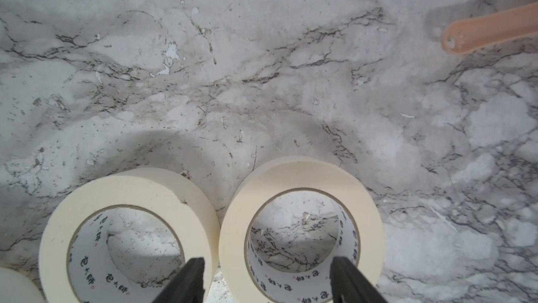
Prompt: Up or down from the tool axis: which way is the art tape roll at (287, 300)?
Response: down

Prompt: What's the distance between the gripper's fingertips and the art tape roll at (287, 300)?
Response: roughly 0.07 m

